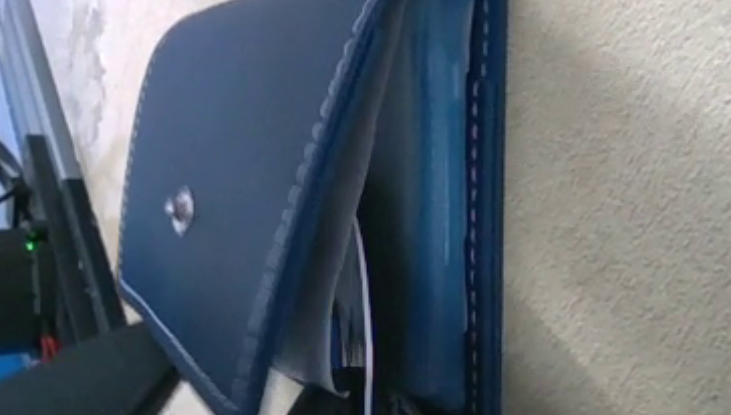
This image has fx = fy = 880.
A string stretched from the point at (59, 381) to the point at (576, 133) would measure 11.2 cm.
The camera is separated from the point at (158, 399) by 16.4 cm.
The distance between the lens and the point at (631, 252) is 10.6 cm.
Seen from the camera, the point at (59, 381) lies at a depth of 16.9 cm.
The point at (536, 297) is at a depth of 12.2 cm.
